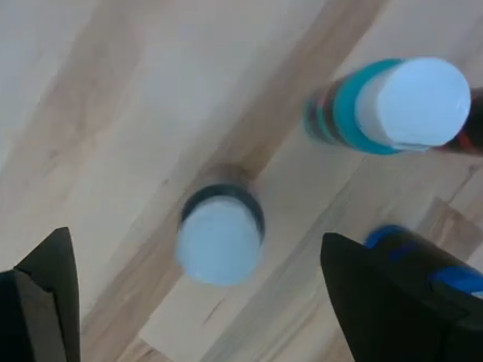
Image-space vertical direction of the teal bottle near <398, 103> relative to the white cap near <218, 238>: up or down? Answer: Up
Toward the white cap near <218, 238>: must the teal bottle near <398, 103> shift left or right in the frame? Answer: Left
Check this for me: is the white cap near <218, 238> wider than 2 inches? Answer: No
